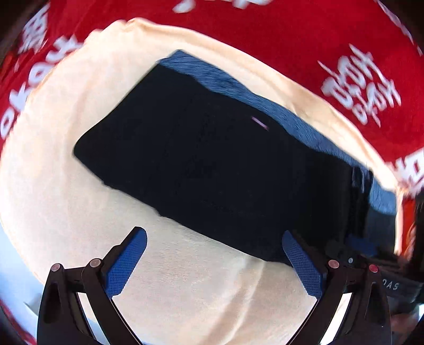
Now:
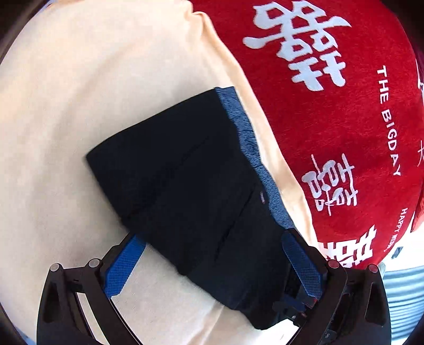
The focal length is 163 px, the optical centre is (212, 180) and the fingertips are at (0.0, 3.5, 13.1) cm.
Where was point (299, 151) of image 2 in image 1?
[302, 64]
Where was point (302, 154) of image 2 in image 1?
[308, 66]
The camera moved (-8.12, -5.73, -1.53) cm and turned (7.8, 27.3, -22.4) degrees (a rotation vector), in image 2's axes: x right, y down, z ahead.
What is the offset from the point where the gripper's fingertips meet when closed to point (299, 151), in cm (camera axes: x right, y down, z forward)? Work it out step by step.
In image 1: (302, 64)
Lens distortion: too large to triangulate
Depth by eye ~ 30.0 cm
Right of the camera ~ 18.0 cm
Down from the camera ~ -5.9 cm
From the fingertips = (right, down, depth) - fingertips = (18.0, -5.9, 30.0) - (0.0, 3.5, 13.1) = (18.0, -9.4, 16.9) cm
Between the fingers? no
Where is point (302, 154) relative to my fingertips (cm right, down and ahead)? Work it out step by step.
In image 1: (308, 66)
Lens distortion: too large to triangulate
Depth by eye ~ 30.1 cm
Right of the camera ~ 18.8 cm
Down from the camera ~ -5.3 cm
From the fingertips = (right, down, depth) - fingertips = (18.8, -5.3, 30.1) - (0.0, 3.5, 13.1) = (18.8, -8.8, 17.0) cm
Between the fingers? no
